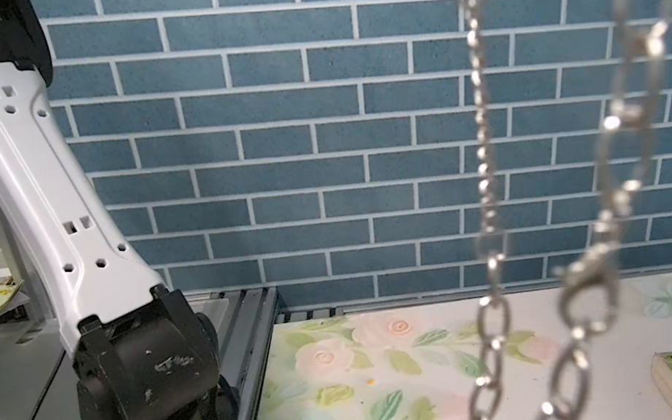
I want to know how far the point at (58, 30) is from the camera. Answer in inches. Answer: 22.8in.
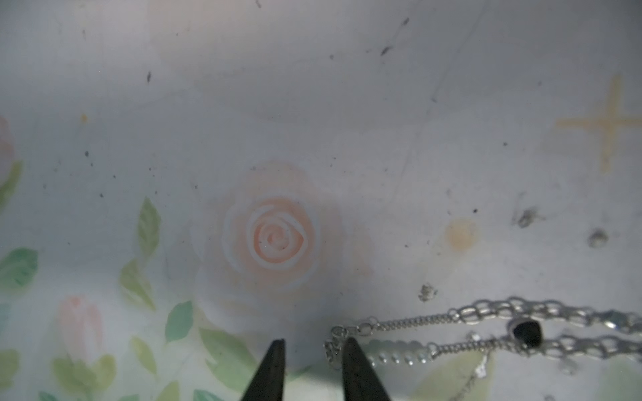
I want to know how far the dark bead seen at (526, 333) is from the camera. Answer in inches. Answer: 3.5in.
